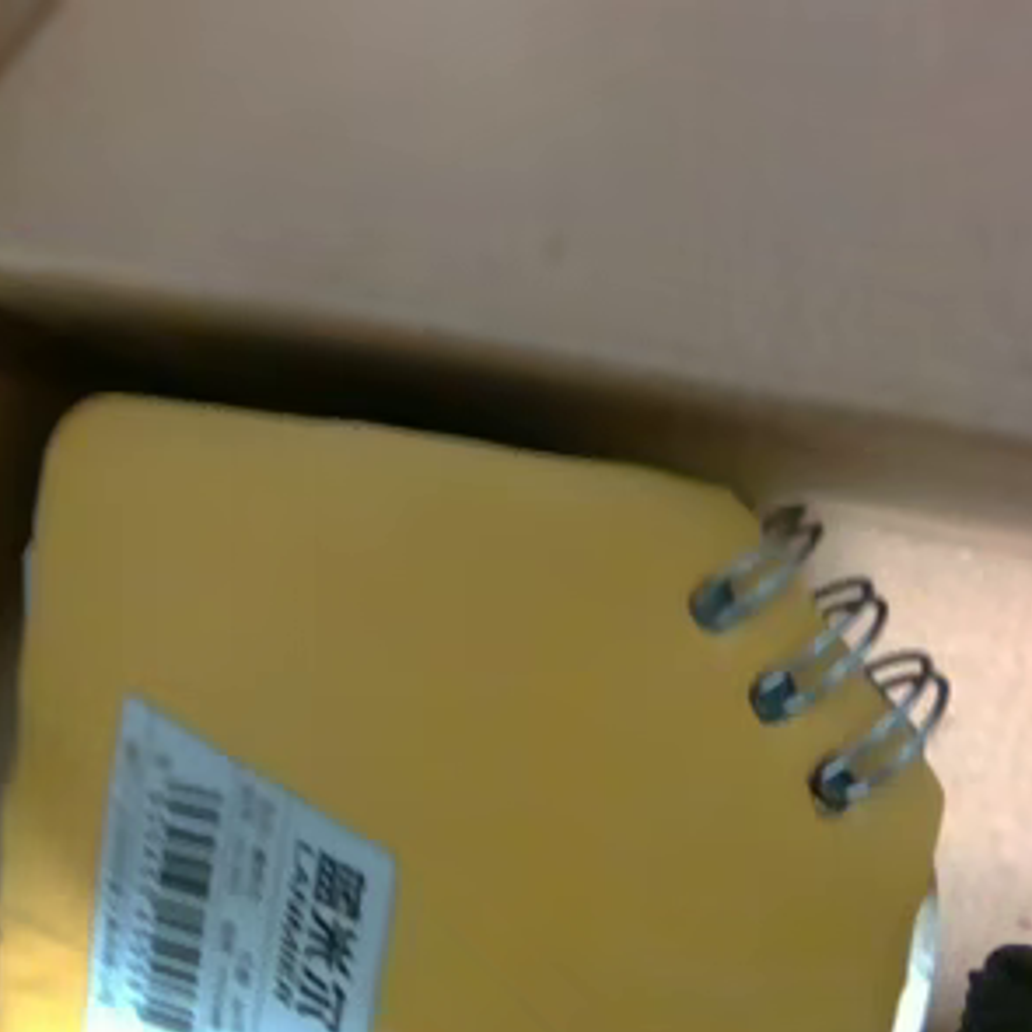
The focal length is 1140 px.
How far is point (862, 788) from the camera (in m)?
0.09
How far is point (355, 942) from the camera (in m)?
0.09
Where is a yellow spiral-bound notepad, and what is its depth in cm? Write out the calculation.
Pixel: (449, 921)
Endpoints: (5, 819), (912, 925)
Span in pixels = sqrt((912 - 5)**2 + (925 - 819)**2) = 913 px
Physical span ~ 7.4 cm
Distance from the camera = focal length * physical span / span in pixels = 1140 * 7.4 / 913 = 9.2 cm
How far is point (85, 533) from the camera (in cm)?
9.6
